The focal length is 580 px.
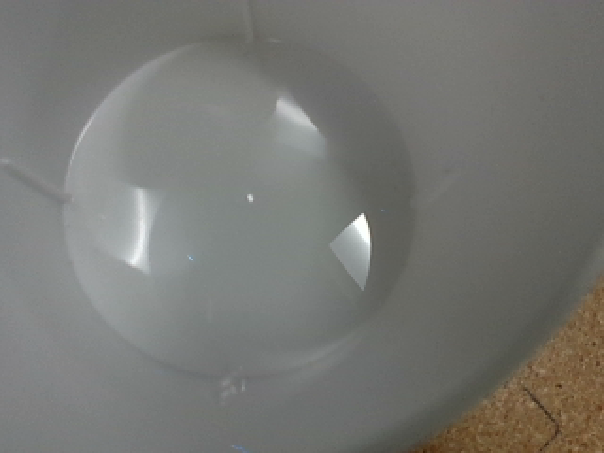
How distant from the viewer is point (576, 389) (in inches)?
6.90

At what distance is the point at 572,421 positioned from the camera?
173 mm

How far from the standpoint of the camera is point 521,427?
17.3 cm

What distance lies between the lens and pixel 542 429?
6.80 inches
